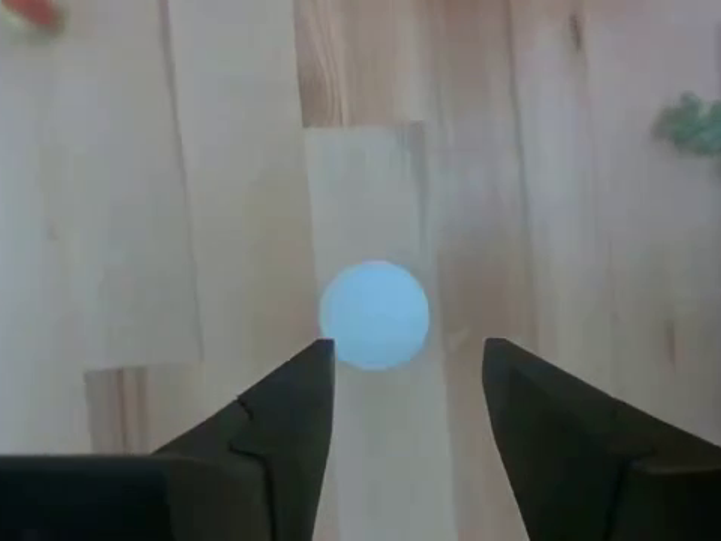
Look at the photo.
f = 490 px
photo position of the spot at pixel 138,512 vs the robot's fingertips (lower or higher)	lower
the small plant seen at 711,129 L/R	right
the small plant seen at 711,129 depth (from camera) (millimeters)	178
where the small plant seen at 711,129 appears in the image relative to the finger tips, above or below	above
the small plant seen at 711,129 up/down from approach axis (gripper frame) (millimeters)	up by 43
